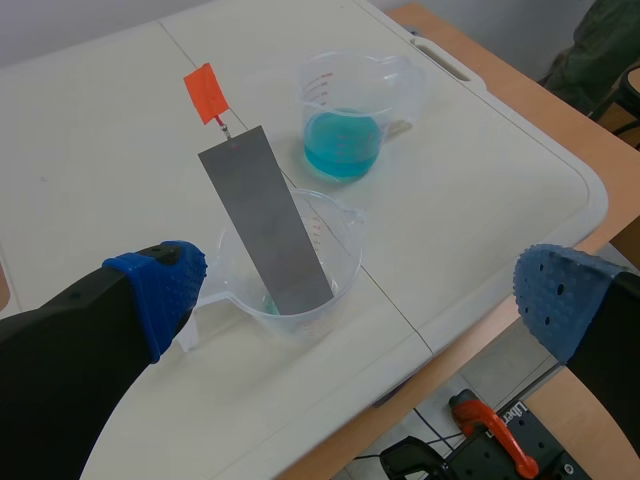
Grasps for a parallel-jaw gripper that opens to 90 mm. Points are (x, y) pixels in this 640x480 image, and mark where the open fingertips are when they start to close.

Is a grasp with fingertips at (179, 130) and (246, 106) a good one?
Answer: Yes

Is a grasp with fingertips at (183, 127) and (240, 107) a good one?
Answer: Yes

